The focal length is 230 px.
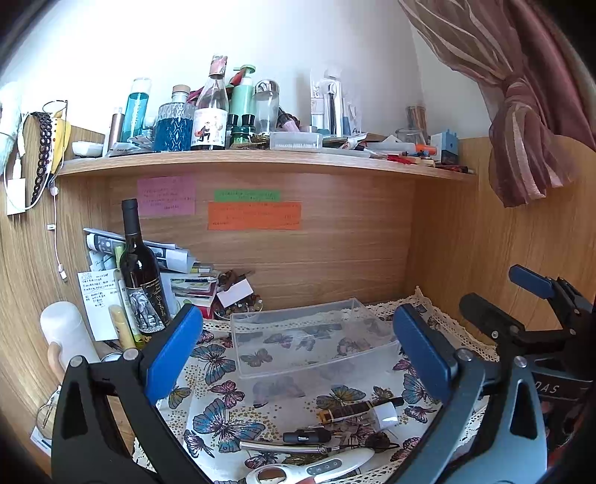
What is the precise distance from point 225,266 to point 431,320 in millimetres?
511

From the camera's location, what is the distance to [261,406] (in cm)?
26.1

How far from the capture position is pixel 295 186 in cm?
49.6

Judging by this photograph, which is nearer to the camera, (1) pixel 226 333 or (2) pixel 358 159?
(2) pixel 358 159

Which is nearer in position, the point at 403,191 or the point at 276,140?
the point at 276,140

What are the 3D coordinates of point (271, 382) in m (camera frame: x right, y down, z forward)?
(-0.035, 0.187, 0.257)

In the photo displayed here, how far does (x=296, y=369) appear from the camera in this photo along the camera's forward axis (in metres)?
0.263

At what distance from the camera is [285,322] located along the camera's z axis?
1.525 feet

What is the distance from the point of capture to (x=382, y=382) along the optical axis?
0.309 meters

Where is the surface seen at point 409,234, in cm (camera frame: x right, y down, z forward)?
(31.0, -1.7, 58.5)

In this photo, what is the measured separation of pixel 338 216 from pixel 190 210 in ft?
1.108

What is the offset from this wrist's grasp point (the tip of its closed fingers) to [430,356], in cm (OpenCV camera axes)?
(4.9, 0.8, -6.4)

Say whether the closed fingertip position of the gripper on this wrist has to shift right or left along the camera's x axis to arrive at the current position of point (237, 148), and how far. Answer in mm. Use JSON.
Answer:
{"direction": "left", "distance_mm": 77}

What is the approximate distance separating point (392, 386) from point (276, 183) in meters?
0.456

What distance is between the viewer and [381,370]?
329mm

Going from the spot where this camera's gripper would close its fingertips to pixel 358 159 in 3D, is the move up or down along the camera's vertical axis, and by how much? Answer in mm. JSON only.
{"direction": "up", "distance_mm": 143}

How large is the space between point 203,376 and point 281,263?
1.005ft

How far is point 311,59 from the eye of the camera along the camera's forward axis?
1.453ft

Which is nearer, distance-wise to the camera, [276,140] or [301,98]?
[276,140]

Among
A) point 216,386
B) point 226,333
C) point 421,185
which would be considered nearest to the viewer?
point 216,386

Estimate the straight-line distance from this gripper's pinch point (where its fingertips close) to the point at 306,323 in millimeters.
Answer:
379

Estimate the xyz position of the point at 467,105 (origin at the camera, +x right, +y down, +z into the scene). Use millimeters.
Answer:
(403, -322, 360)

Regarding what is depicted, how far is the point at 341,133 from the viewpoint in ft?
1.477

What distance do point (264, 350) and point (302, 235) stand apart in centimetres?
26.7

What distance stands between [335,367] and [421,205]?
1.498ft

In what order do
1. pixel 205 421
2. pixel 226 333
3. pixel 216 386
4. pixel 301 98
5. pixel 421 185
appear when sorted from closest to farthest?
pixel 205 421 → pixel 216 386 → pixel 226 333 → pixel 301 98 → pixel 421 185

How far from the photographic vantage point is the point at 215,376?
1.016 feet
